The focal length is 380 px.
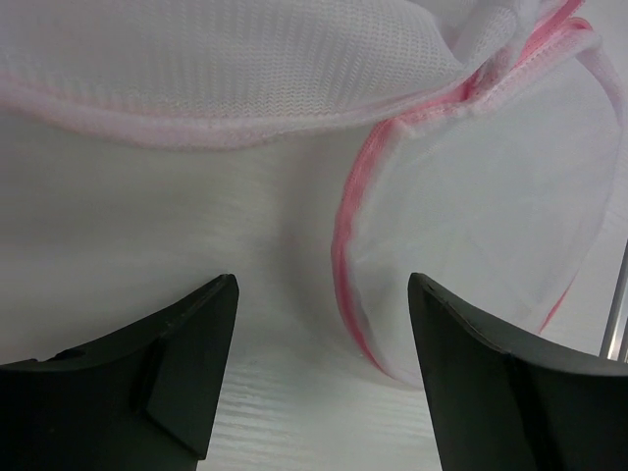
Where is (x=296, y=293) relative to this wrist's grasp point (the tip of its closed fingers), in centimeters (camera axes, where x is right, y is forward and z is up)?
(-1.0, 1.2, -0.5)

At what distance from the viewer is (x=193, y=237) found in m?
0.145

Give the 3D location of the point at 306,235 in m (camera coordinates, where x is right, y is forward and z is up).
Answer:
(-0.005, 0.162, 0.000)

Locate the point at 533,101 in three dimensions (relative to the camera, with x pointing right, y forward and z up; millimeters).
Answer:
(106, 188, 67)

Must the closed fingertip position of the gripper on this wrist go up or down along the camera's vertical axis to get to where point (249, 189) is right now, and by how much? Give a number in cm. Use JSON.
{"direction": "up", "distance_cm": 3.7}

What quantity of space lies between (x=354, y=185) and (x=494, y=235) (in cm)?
8.1

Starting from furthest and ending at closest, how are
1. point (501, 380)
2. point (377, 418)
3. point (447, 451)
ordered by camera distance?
point (377, 418) > point (447, 451) > point (501, 380)

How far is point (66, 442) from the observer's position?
57 millimetres

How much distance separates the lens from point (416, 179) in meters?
0.157

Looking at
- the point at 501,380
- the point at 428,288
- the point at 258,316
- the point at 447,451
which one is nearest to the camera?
the point at 501,380

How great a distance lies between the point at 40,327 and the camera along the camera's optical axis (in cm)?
12.9

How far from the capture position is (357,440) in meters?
0.175

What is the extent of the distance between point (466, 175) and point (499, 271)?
0.055 m

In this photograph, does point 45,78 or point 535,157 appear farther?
point 535,157

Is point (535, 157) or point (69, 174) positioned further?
point (535, 157)

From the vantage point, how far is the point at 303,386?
16.4cm

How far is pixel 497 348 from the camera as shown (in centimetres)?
7.8

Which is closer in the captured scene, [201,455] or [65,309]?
[201,455]

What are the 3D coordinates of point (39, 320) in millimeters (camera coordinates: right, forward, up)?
(-95, 128, -29)

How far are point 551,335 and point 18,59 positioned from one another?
0.891 ft

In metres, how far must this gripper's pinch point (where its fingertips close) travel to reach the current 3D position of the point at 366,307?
0.022

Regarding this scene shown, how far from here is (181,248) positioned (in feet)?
0.471

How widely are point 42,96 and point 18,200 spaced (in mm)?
35

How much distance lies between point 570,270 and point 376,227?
0.143 m

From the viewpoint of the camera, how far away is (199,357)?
107mm

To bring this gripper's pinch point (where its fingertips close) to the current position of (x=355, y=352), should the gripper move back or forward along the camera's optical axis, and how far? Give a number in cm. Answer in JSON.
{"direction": "forward", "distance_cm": 2.3}
